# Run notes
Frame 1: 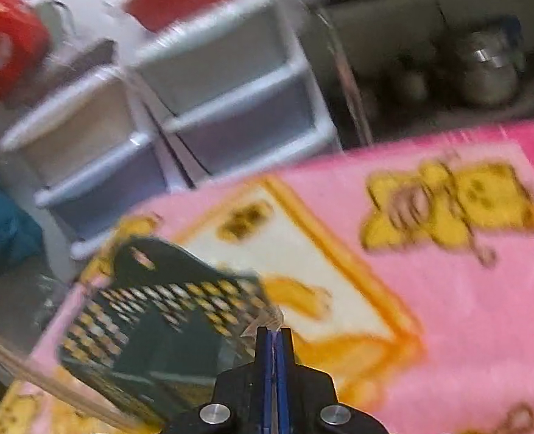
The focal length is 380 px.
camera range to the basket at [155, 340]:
11 inches.
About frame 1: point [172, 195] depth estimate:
29 inches.
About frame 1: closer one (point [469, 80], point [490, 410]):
Point [490, 410].
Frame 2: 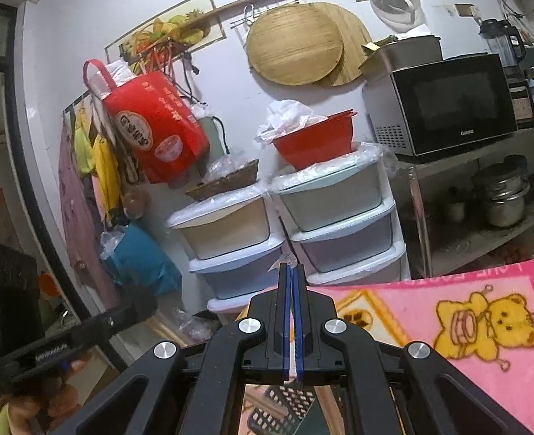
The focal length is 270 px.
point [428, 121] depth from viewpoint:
25 inches.
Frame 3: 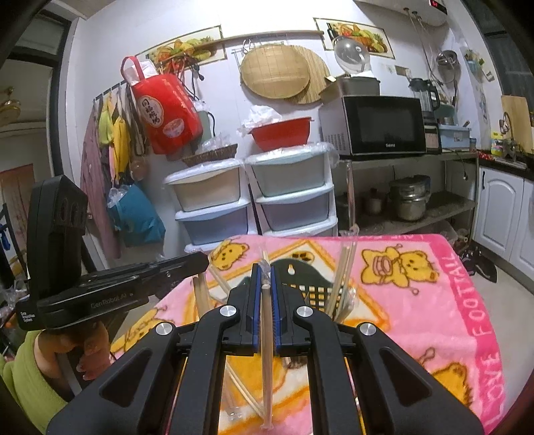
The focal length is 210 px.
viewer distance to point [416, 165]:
45 inches.
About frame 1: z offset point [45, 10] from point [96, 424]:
19 inches.
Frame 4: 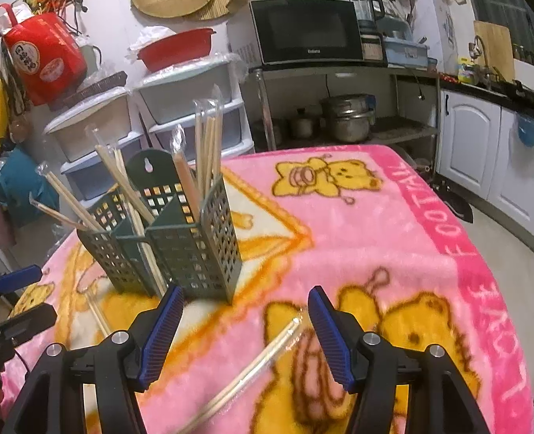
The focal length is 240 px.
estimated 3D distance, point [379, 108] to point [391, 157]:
46 inches.
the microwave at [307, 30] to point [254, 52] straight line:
8 inches.
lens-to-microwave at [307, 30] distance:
26 inches.
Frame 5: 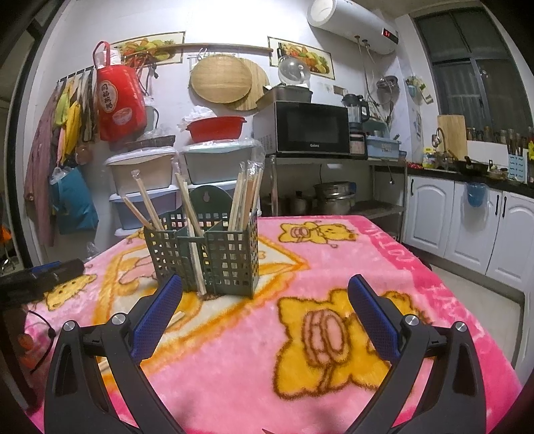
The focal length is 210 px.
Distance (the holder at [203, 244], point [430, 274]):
15 inches.
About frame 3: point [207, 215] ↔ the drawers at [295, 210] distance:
14 inches.
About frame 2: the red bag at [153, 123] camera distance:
32 inches.
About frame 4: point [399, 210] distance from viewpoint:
13 inches.
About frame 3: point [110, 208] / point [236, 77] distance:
38 inches.
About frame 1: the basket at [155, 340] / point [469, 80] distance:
37 inches.
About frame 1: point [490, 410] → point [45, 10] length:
48 inches.
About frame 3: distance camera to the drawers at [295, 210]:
34 inches.
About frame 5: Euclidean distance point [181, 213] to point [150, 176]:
23 inches.
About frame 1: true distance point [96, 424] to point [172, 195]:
19 inches.
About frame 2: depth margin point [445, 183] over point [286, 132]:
7 inches.
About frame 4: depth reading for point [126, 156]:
28 inches.
